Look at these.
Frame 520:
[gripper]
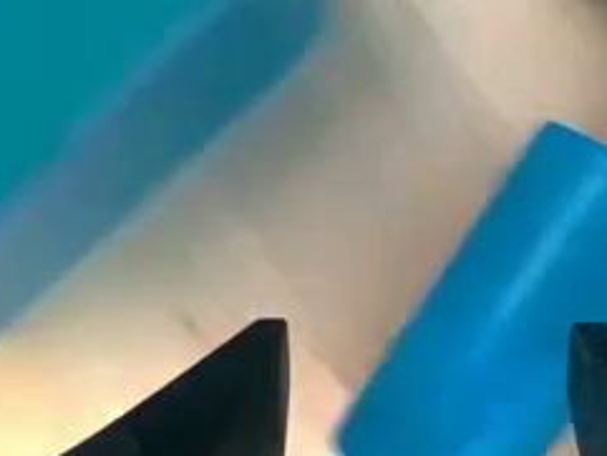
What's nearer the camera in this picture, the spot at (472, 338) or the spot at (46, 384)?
spot at (472, 338)
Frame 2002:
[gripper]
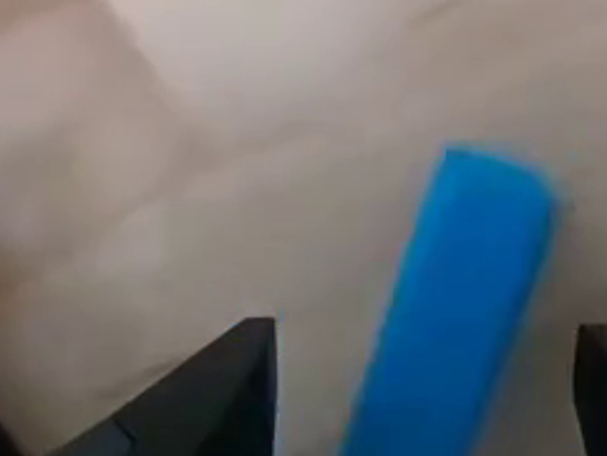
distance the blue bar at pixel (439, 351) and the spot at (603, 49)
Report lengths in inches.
1.9
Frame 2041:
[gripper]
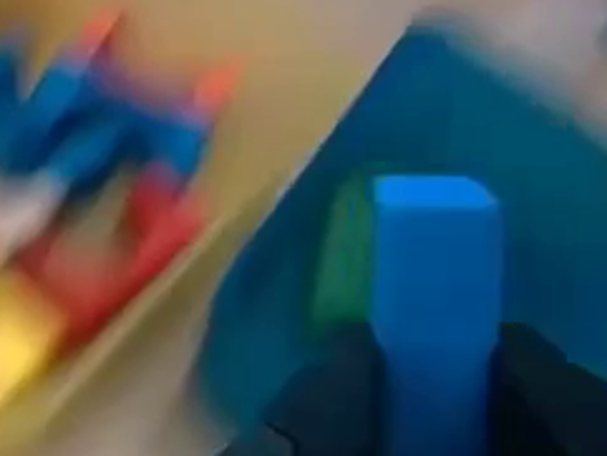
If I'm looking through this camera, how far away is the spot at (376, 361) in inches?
3.6
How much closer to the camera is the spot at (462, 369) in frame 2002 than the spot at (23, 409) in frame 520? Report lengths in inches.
2.2
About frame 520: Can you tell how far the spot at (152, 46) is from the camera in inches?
5.9
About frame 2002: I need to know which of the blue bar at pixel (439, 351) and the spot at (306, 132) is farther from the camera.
spot at (306, 132)
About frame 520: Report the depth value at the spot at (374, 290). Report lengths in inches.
5.7
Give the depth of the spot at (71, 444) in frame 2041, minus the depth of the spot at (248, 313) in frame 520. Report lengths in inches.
4.4
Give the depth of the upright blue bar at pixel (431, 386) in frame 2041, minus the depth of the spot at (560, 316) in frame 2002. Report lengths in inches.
-1.2
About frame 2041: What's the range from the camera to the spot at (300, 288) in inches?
12.4
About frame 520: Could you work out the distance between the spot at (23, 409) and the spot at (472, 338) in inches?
3.5
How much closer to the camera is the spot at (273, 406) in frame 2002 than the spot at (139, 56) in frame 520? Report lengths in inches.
1.9
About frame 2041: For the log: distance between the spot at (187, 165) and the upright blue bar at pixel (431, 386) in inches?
8.5
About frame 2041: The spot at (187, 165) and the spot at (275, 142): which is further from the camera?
spot at (275, 142)
